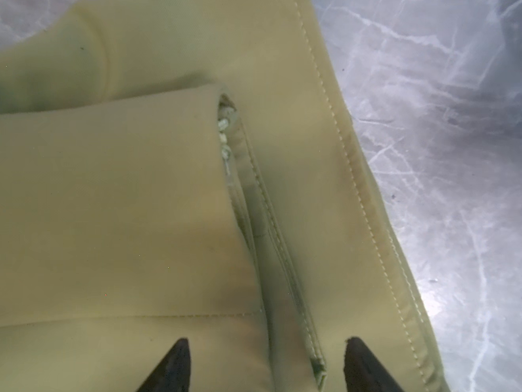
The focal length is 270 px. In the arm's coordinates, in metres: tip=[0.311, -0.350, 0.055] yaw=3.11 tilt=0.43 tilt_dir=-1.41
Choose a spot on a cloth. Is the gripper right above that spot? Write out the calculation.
Cloth: pixel (66, 190)
Spot straight below the gripper: (272, 322)
Offset right in the image ~ -0.079 m
Offset up in the image ~ 0.055 m
Image right, in the arm's axes = (cos(yaw), sin(yaw)) = (cos(3.11), sin(3.11)) = (-1.000, 0.032)
Image up, in the arm's axes = (-sin(yaw), cos(yaw)) = (-0.032, -1.000)
Move = offset right * image right + offset up * image up = -0.079 * (-1.000, 0.032) + 0.055 * (-0.032, -1.000) = (0.077, -0.058) m
Target = tip + move = (0.311, -0.350) + (0.077, -0.058) = (0.388, -0.408) m
Length of the move = sqrt(0.077**2 + (-0.058)**2) = 0.096 m
Lined up (within 0.02 m)? 0.096 >= 0.02, so no
